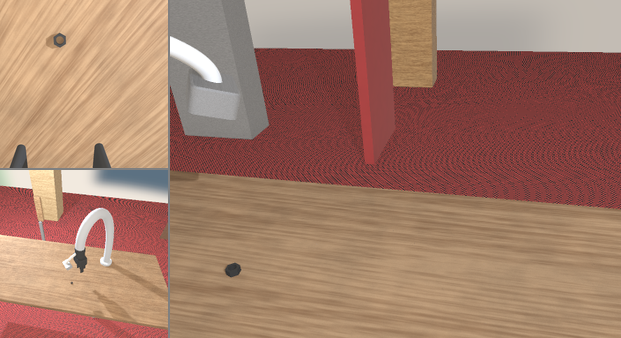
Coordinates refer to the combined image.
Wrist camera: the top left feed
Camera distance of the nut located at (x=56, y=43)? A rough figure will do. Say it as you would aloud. one hundred fifty-nine millimetres
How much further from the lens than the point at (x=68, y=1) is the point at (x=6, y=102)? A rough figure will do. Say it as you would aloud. thirty-two millimetres
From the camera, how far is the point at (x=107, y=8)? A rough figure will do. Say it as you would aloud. one hundred sixty millimetres
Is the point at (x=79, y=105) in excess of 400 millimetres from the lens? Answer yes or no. no
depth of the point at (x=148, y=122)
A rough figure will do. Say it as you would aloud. two hundred nineteen millimetres
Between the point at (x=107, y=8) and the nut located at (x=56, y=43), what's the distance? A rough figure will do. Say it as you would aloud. sixty-two millimetres
